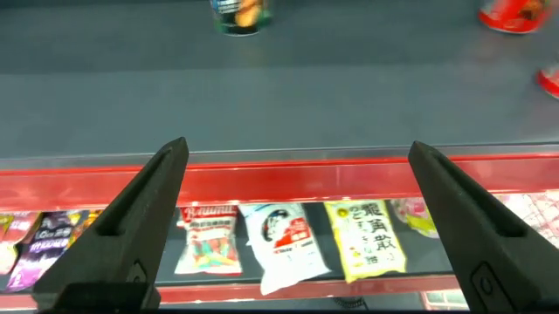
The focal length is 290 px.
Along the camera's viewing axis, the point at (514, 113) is 24.6cm out.
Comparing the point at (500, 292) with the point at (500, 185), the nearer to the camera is the point at (500, 292).
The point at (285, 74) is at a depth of 28.8cm.
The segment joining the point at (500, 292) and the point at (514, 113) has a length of 23.7cm.
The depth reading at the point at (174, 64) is 30.4cm.
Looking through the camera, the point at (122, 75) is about 29.5cm away.
